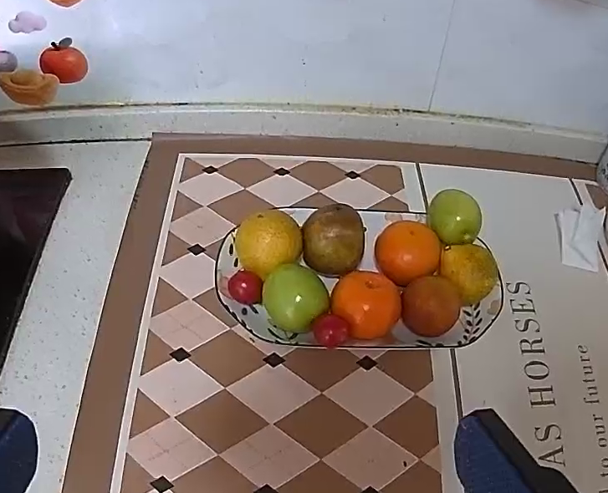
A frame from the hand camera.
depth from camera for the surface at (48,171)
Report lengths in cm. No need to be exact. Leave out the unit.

57

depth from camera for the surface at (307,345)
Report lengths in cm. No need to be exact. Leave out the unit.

42

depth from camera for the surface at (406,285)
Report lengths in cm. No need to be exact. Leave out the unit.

47

